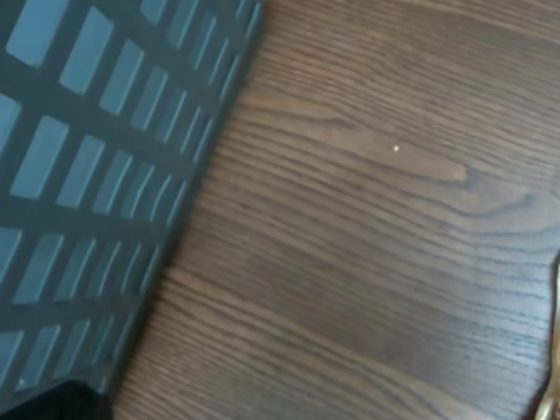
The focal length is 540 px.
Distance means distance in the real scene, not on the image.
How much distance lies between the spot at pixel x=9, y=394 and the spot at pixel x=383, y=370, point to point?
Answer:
about 0.182 m
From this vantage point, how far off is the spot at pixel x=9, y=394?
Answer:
about 0.211 m
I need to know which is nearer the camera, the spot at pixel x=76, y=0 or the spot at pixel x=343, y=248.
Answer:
the spot at pixel x=76, y=0
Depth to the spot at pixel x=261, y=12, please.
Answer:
about 0.316 m
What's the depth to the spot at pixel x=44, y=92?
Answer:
about 0.172 m
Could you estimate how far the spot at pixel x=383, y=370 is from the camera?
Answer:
about 0.301 m
